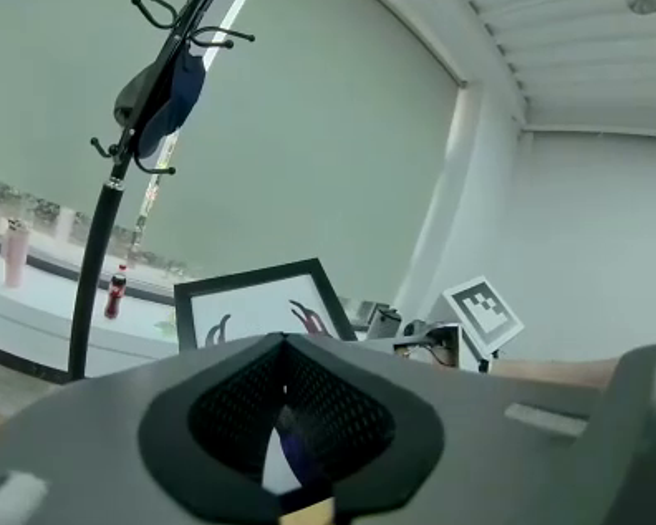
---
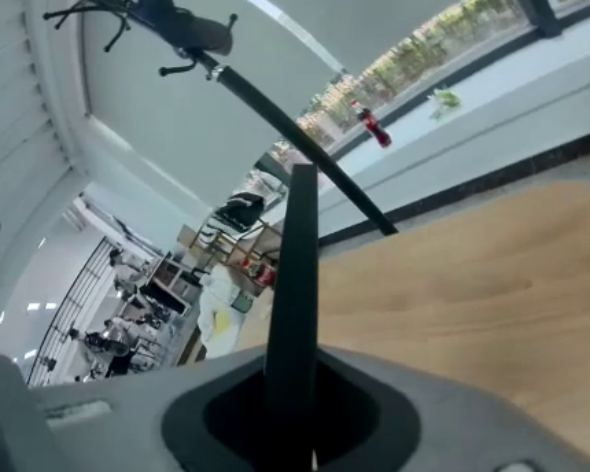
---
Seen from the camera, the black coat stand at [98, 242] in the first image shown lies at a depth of 426 millimeters.
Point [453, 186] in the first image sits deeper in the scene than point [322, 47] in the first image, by 875 millimeters.
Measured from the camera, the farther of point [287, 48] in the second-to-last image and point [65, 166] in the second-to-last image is point [287, 48] in the second-to-last image.
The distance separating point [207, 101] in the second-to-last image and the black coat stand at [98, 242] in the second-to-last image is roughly 793 millimeters.
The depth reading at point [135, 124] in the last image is 1342 millimeters.
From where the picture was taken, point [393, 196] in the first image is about 1641 millimeters away.
